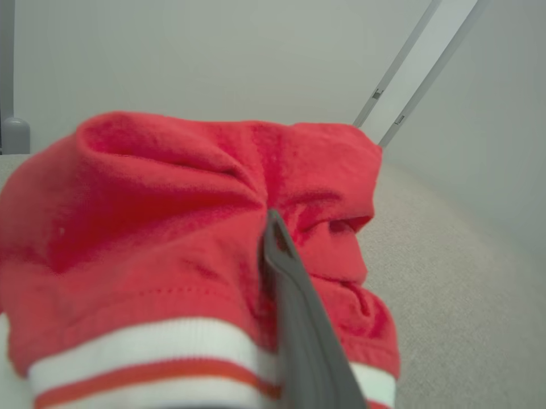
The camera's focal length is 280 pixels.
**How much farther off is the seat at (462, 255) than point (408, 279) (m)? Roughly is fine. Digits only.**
0.11

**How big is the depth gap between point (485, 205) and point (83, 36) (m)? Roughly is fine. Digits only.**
0.35

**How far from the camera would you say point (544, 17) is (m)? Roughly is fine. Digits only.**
0.64

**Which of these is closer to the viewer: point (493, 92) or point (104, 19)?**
point (104, 19)

